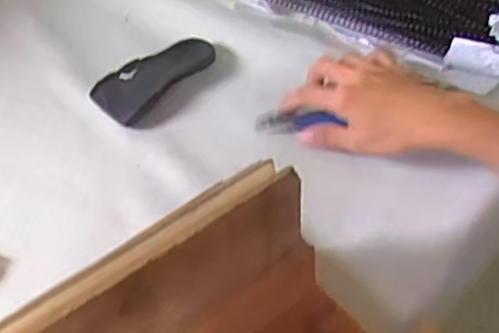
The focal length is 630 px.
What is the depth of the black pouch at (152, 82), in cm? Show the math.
Endpoints: (104, 112), (199, 38)
Physical size ≈ 11.4 cm
Size in pixels = √((199 - 104)² + (112 - 38)²) = 120 px
Depth = focal length · physical size / size in pixels = 630 · 11.4 / 120 = 59.9 cm
